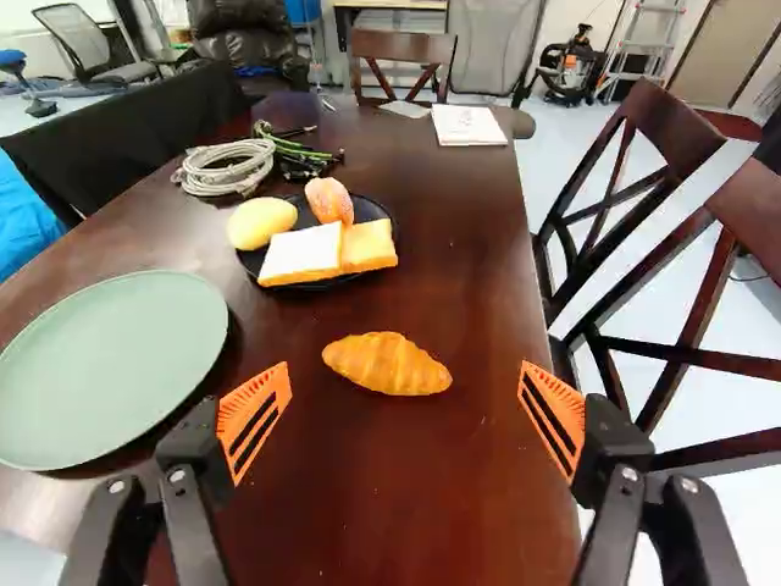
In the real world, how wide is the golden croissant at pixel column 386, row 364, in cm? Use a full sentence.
The width of the golden croissant at pixel column 386, row 364 is 7 centimeters.
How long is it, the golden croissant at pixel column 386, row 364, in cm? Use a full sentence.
The object referred to as the golden croissant at pixel column 386, row 364 is roughly 13 centimeters long.
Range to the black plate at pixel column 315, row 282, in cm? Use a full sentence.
The depth at the black plate at pixel column 315, row 282 is 40 centimeters.
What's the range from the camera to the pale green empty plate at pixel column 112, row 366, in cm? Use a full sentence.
The photo places the pale green empty plate at pixel column 112, row 366 at a depth of 31 centimeters.
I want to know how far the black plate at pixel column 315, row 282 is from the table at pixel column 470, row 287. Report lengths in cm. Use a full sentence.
The black plate at pixel column 315, row 282 and the table at pixel column 470, row 287 sit about 22 centimeters from each other.
